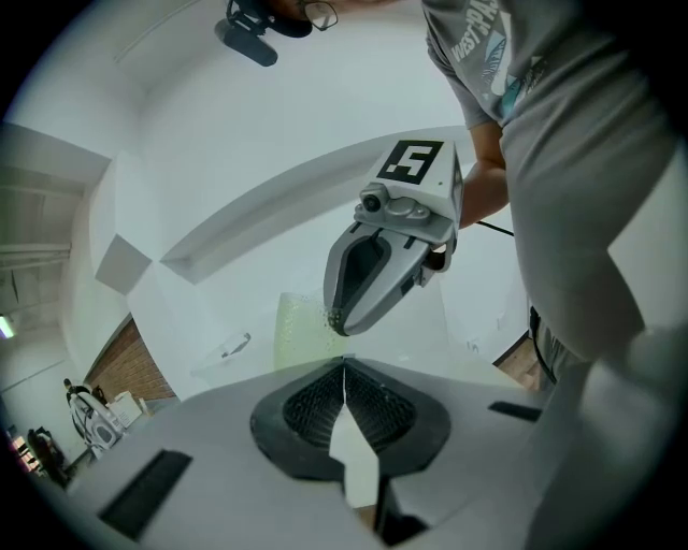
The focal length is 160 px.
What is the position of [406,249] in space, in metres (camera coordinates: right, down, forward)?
(0.052, -0.022, 0.132)

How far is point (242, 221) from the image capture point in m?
0.625

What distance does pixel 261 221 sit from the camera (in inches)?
24.85

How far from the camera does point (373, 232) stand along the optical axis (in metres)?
0.156

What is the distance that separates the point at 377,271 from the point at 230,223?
746 mm

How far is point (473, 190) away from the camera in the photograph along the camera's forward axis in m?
0.179

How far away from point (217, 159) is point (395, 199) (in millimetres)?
697

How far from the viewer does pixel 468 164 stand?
660 mm

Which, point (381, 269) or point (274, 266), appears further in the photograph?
point (274, 266)

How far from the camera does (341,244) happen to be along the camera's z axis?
16.9 cm

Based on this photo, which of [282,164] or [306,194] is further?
[306,194]

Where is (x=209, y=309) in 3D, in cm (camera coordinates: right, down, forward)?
(-67.5, 17.2, 65.9)

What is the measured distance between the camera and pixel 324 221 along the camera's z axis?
0.647m

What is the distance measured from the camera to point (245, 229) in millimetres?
630

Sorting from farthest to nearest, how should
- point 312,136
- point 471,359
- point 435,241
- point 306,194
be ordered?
point 471,359 > point 306,194 > point 312,136 > point 435,241

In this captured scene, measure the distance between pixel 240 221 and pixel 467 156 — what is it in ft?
4.003

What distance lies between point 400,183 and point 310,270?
57.5 centimetres
